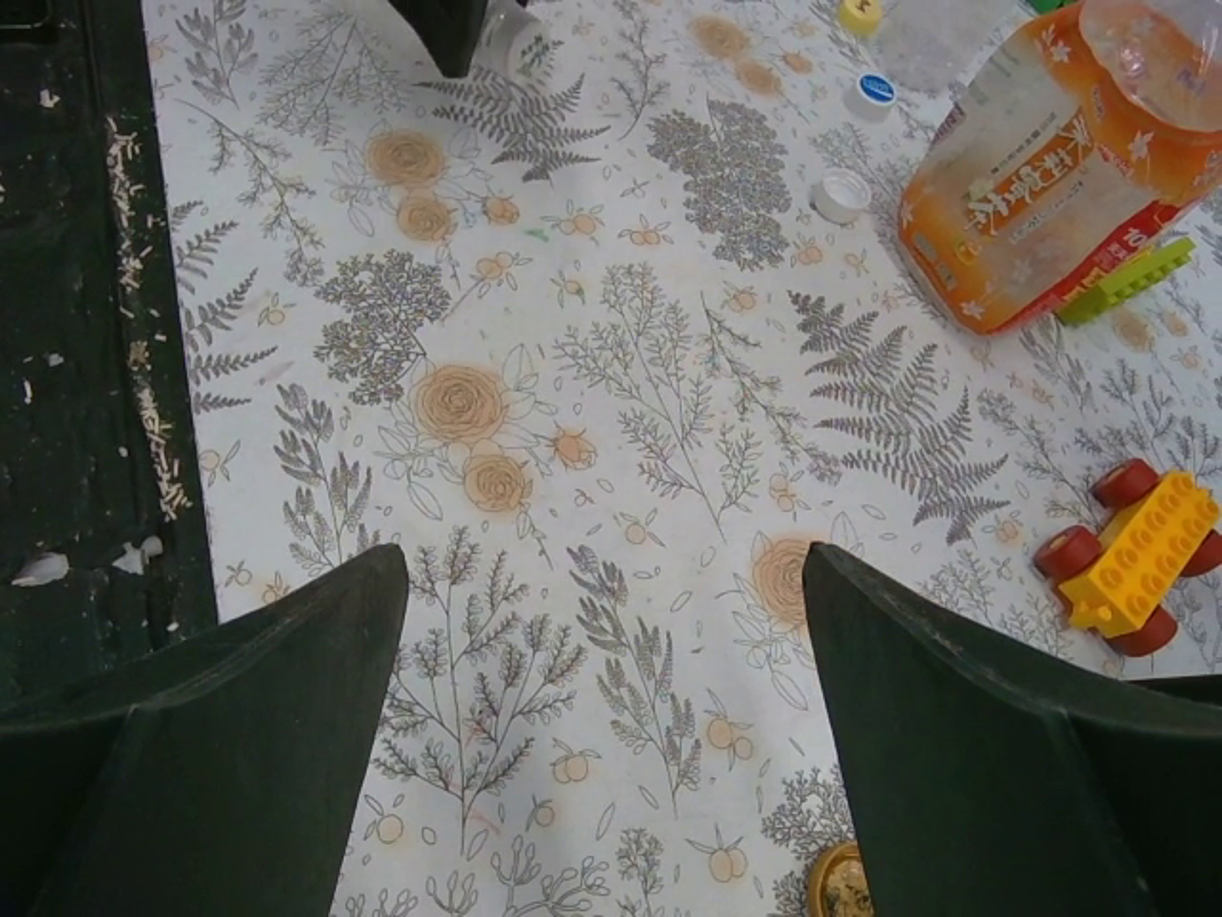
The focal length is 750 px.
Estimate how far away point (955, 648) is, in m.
0.093
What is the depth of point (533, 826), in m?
0.272
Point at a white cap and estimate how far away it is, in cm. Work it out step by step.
Position in the image: (842, 195)
Endpoints: (823, 178), (858, 213)
Size in the image = √((858 − 823)² + (213 − 178)²) = 49 px
Real size ≈ 3.0 cm
Distance from the camera = focal length × real size / size in the image = 750 × 3.0 / 49 = 45.9 cm
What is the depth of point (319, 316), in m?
0.339
